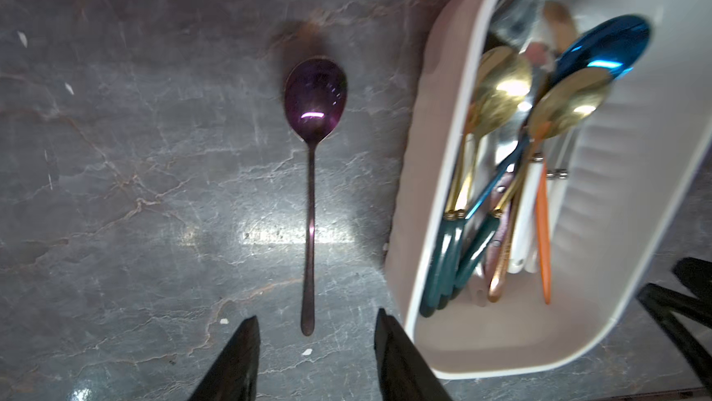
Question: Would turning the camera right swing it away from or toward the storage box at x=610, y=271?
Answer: toward

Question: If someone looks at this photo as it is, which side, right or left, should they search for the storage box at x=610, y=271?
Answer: right

